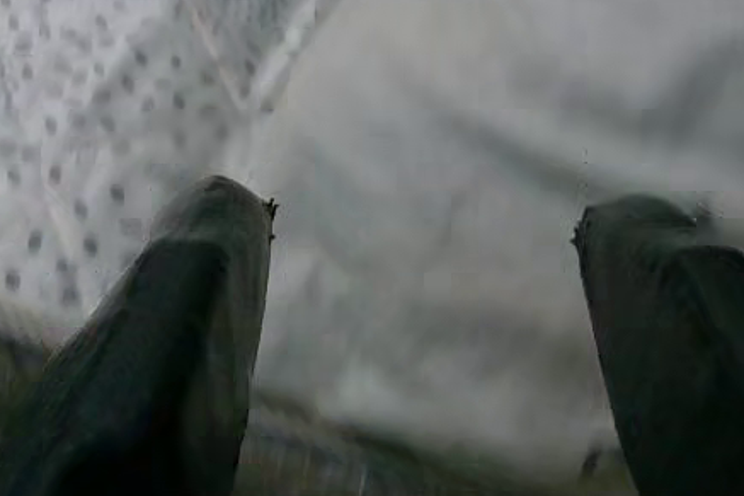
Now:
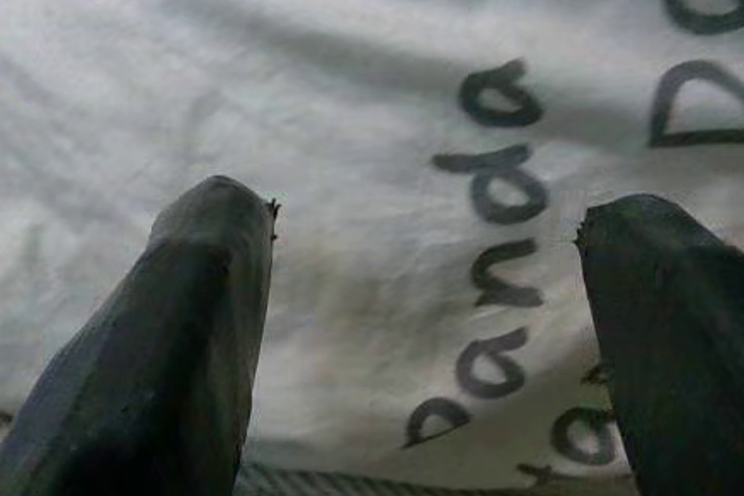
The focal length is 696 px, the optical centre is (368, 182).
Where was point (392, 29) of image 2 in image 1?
[612, 164]
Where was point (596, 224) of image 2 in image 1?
on the gripper
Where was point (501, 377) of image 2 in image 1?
hidden
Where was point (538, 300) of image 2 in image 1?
hidden
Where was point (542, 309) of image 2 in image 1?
hidden
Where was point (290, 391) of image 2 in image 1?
[498, 416]
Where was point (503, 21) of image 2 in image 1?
[697, 168]
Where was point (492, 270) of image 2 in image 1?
hidden
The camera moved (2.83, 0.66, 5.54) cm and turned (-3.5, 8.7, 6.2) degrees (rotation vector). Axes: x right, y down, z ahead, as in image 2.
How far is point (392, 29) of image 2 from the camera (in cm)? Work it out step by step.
Same point in image 1: (612, 164)
Lens distortion: small
Without the rotation = (612, 164) rotated by (3.5, -8.7, -6.2) degrees = (494, 103)
Parallax in x = 494 - 392 = 102 px
Pixels from centre = 494 - 368 = 126 px
Depth = (focal length * move right - pixels from centre * move ahead) / parallax = (696 * 2.83 - 126 * 5.54) / 102 = (1969.68 - 698.04) / 102 = 1271.64 / 102 = 12.5 cm
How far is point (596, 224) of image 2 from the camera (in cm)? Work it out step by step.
Same point in image 1: it moves with the camera, so can't triangulate
Depth ≈ 10.9 cm
